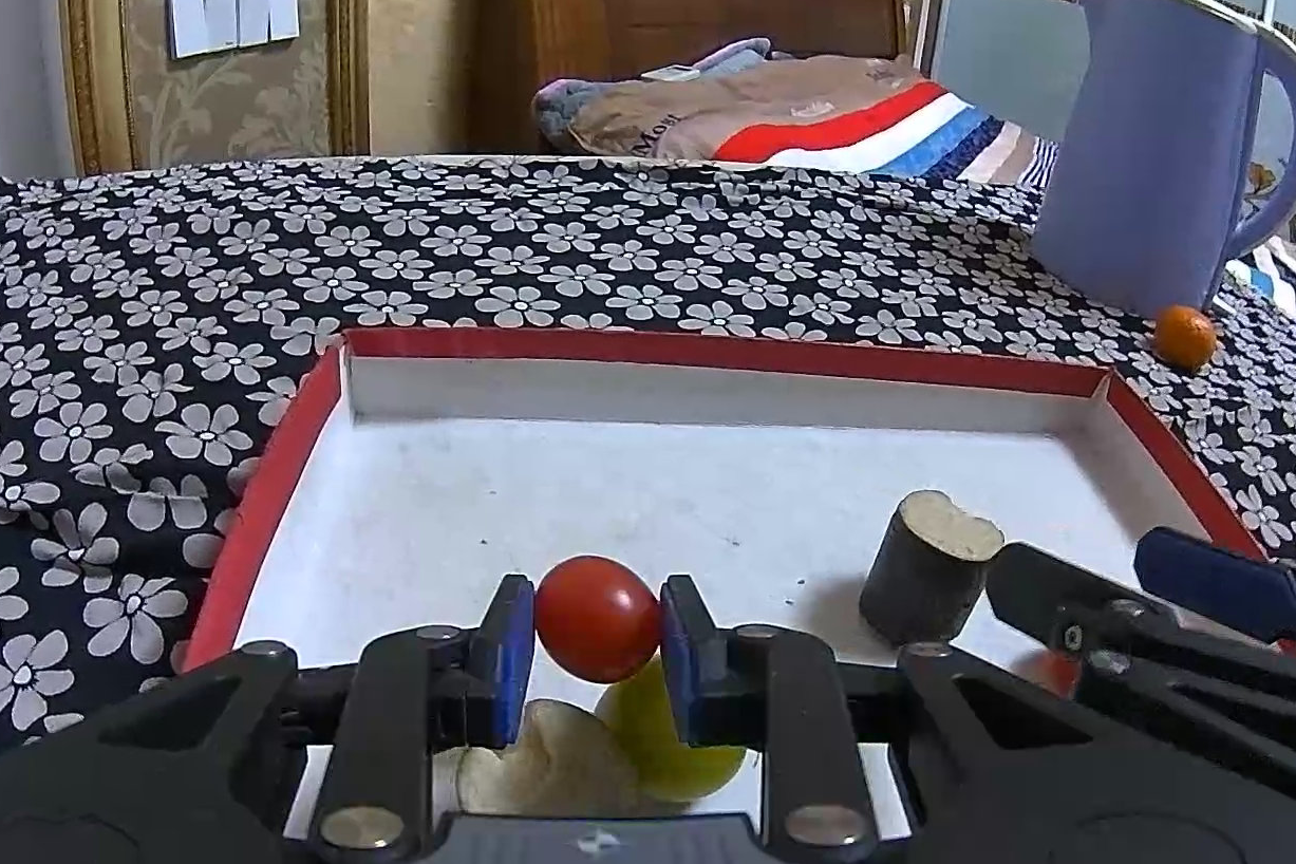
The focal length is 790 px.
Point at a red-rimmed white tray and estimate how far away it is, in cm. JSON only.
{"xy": [430, 462], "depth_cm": 26.3}
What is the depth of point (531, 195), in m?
0.500
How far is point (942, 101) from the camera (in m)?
1.730
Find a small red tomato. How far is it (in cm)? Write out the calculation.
Pixel: (594, 609)
Edges: (596, 557), (596, 682)
Apparent size = 682 - 557 = 125 px
Physical size ≈ 2.3 cm
Distance = focal length · physical size / apparent size = 790 · 2.3 / 125 = 14.5 cm
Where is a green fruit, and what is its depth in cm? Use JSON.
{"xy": [676, 772], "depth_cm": 15.9}
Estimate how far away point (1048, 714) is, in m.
0.074
